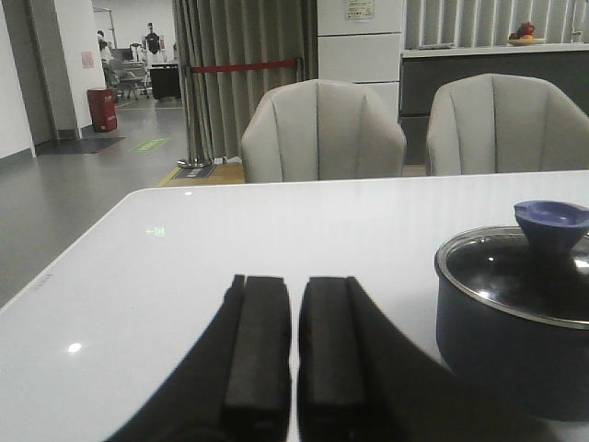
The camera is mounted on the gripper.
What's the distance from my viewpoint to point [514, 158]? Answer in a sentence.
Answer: The distance between the lens and point [514, 158] is 138.7 cm.
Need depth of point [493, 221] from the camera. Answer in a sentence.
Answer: In this image, the depth of point [493, 221] is roughly 70.9 cm.
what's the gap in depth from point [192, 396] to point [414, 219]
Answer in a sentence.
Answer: Point [414, 219] sits deeper in the scene than point [192, 396], by 65.5 cm.
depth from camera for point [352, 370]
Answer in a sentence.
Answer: In camera coordinates, point [352, 370] has a depth of 8.1 cm.
